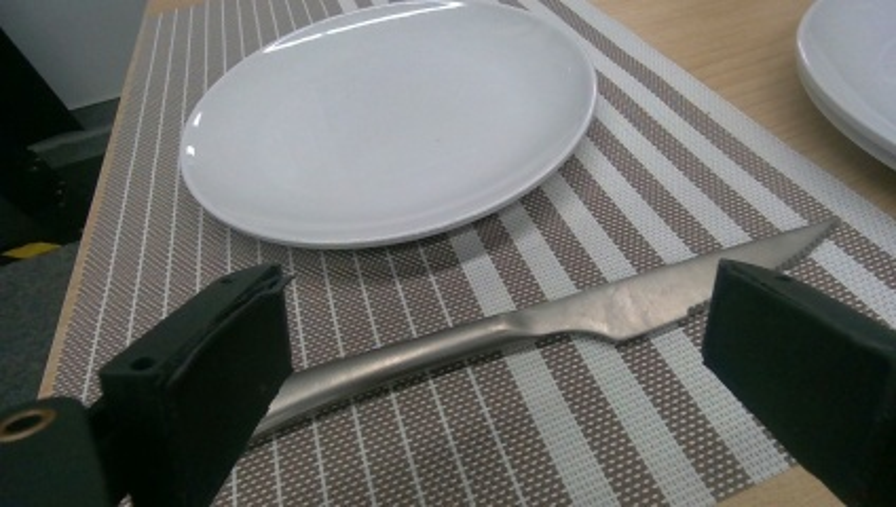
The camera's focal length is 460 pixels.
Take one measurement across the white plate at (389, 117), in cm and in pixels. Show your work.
Real span ≈ 19.1 cm
Opposite edges: (182, 175), (594, 72)
Span in the image = sqrt((594 - 182)^2 + (175 - 72)^2) = 425 px
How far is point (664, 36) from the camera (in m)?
0.26
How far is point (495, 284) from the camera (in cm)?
16.6
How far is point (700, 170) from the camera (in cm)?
19.1
